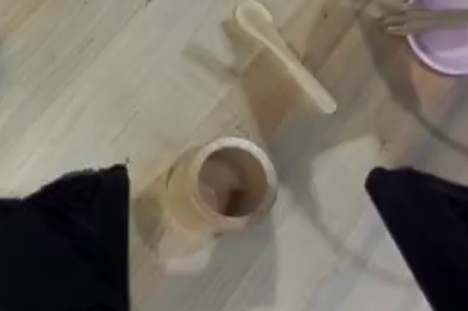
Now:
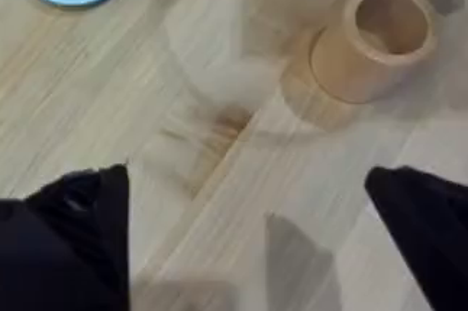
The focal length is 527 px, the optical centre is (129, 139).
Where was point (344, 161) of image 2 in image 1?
[184, 292]
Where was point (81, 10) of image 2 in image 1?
out of view
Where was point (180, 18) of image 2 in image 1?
[43, 131]
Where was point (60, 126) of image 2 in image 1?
out of view
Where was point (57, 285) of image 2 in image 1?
on the gripper
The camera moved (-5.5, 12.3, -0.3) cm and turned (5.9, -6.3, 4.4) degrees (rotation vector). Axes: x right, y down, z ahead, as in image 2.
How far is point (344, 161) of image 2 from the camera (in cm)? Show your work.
Same point in image 1: (184, 292)
Lens distortion: small
Without the rotation = (184, 292) rotated by (-5.9, 6.3, -4.4) degrees = (261, 349)
Disparity in y = 349 − 161 = 188 px
Pixels from centre = 349 − 139 = 210 px
Depth = (focal length × move down − pixels from centre × move ahead) / disparity = (527 × 12.3 − 210 × (-0.3)) / 188 = (6482.1 − (-63)) / 188 = 6545.1 / 188 = 34.8 cm
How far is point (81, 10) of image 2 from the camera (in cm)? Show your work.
Same point in image 1: out of view, so can't triangulate
Depth ≈ 37.6 cm
